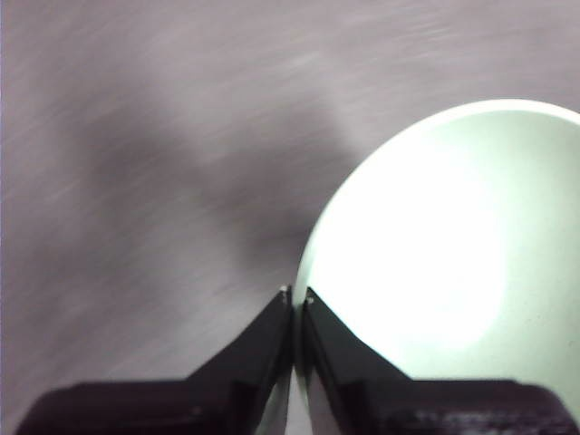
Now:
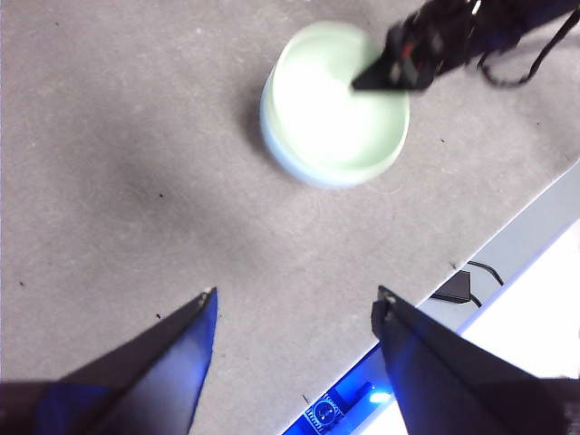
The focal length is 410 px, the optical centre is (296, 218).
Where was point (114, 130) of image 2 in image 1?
[178, 183]
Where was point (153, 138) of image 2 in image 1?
[227, 201]
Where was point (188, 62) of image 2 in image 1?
[283, 100]
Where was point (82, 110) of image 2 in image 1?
[140, 149]
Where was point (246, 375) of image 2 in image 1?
out of view
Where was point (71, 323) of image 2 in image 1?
out of view
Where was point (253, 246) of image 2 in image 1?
hidden
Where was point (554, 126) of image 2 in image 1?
out of view
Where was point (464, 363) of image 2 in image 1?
on the gripper
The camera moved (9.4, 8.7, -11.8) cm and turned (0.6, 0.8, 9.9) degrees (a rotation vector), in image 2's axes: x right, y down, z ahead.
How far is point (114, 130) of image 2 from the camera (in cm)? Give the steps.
In image 1: (178, 183)
Lens distortion: small
With the camera's turn undone = (178, 183) rotated by (-0.6, -0.8, -9.9) degrees = (168, 209)
Disparity in y = 209 - 130 = 79 px
Pixels from centre = 209 - 218 = -9 px
Depth = (focal length * move down - pixels from centre * move ahead) / disparity = (410 * 8.7 - (-9) * (-11.8)) / 79 = (3567 - 106.2) / 79 = 3460.8 / 79 = 43.8 cm
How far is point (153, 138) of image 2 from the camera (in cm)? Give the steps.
In image 1: (227, 201)
Lens distortion: small
With the camera's turn undone = (227, 201) rotated by (-0.6, -0.8, -9.9) degrees = (220, 218)
Disparity in y = 218 - 138 = 80 px
Pixels from centre = 218 - 218 = 0 px
Depth = (focal length * move down - pixels from centre * move ahead) / disparity = (410 * 8.7 - 0 * (-11.8)) / 80 = (3567 - 0) / 80 = 3567 / 80 = 44.6 cm
